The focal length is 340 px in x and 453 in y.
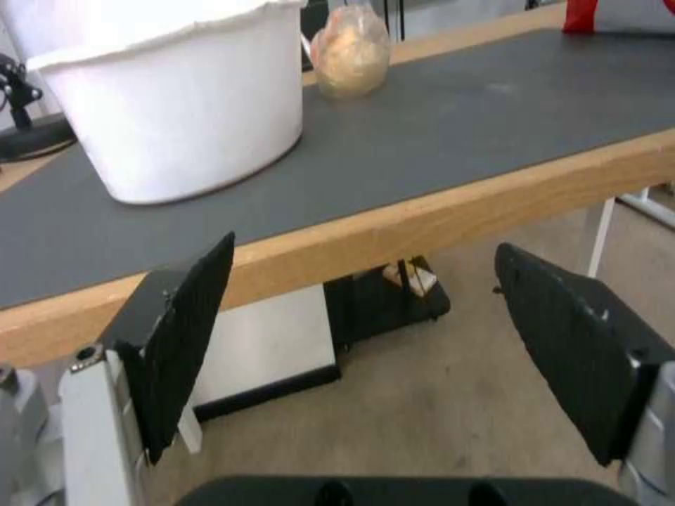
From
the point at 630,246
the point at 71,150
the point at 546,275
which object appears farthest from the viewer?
the point at 630,246

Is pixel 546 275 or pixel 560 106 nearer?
pixel 546 275

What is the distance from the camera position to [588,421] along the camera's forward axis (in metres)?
0.087

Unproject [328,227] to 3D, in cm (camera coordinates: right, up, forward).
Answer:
(-0.5, 1.4, 22.3)

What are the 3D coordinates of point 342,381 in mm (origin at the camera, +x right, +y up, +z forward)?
(19, -321, 1164)

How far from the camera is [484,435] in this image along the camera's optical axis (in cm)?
94.3

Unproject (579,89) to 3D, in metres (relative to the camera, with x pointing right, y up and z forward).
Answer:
(0.232, 0.119, 0.326)

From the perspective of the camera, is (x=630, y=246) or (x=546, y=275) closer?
(x=546, y=275)

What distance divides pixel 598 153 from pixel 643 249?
1554 mm

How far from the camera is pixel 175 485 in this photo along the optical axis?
1.019m

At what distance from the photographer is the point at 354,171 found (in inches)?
10.72

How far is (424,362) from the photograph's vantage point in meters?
1.151

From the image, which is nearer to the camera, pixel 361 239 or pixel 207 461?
pixel 361 239

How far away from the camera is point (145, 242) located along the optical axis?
244mm

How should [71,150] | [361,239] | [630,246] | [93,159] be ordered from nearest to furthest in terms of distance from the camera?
1. [361,239]
2. [93,159]
3. [71,150]
4. [630,246]

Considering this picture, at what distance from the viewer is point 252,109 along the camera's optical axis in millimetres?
274

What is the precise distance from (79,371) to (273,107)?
0.245m

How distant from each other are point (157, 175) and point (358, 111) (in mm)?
221

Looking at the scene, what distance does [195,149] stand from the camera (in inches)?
10.36

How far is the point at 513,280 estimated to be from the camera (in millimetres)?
115

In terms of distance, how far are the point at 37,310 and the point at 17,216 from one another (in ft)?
0.586

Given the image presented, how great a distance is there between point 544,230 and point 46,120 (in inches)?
69.43

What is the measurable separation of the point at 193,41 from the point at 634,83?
38.0 centimetres
